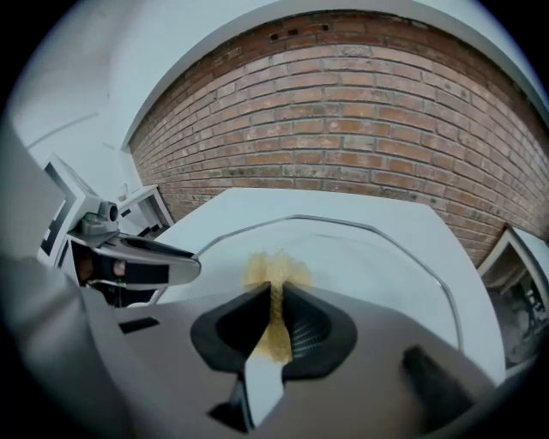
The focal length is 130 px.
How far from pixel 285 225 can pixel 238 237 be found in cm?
11.2

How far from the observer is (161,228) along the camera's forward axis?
6.108 ft

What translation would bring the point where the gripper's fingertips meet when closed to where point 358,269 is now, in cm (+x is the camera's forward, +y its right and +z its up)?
(7.9, 14.2, -3.0)

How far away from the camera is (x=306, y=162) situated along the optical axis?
1.655 ft

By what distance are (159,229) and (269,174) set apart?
8.115 ft

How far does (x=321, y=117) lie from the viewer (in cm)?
38.8

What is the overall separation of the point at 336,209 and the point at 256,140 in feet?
1.511

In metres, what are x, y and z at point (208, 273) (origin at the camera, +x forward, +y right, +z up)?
(0.209, -0.125, -0.099)

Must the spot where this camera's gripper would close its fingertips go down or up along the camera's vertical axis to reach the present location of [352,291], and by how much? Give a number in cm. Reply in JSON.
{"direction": "down", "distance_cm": 5.2}

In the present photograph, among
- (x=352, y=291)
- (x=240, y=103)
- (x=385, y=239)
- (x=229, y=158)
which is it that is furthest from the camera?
(x=229, y=158)

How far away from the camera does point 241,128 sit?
0.520m

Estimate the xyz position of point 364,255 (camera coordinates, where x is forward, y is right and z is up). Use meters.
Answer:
(0.205, 0.160, -0.065)

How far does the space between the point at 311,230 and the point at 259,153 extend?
462 mm

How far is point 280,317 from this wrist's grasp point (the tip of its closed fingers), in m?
0.044

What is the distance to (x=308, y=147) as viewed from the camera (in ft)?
1.541

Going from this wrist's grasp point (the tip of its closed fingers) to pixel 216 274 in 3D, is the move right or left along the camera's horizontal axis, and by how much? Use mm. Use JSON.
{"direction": "left", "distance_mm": 100}

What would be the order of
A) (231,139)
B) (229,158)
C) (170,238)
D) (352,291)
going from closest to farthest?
(352,291)
(170,238)
(231,139)
(229,158)

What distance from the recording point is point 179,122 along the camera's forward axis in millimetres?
618

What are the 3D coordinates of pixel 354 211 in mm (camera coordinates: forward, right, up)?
(320, 210, 22)

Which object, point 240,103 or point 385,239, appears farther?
point 240,103

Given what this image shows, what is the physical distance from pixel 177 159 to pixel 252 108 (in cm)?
76.6

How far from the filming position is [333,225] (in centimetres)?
28.0

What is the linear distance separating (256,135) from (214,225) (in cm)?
44.0

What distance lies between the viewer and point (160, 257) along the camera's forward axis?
0.094 meters

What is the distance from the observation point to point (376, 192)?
1.481 feet

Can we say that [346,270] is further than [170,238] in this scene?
No

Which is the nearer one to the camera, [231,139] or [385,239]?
[385,239]
